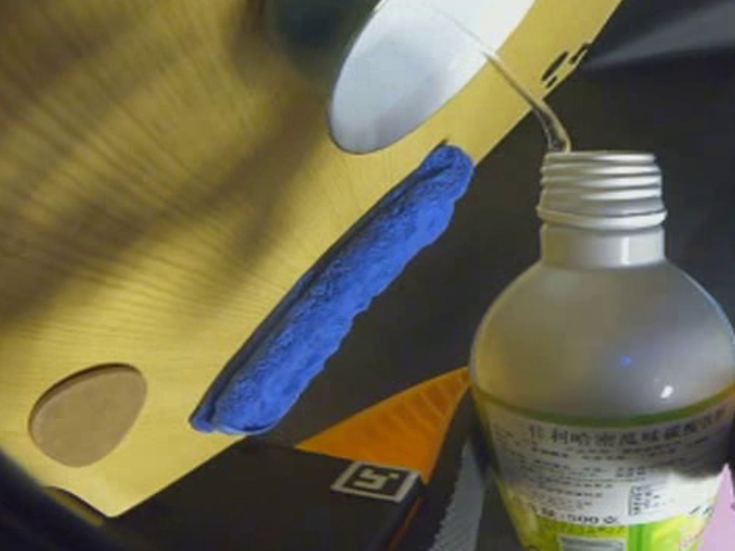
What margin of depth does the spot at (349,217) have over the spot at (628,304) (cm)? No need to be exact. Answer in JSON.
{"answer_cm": 24}
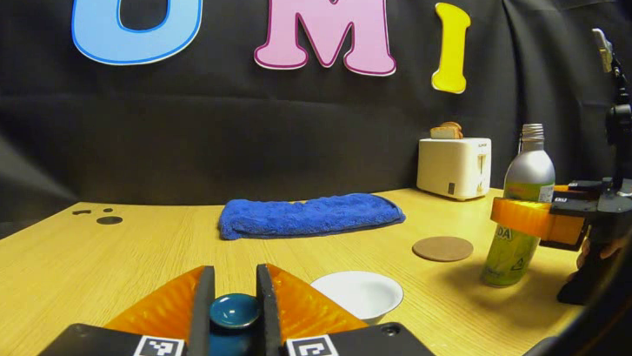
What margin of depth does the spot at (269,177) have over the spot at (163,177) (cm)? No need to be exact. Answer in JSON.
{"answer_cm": 9}
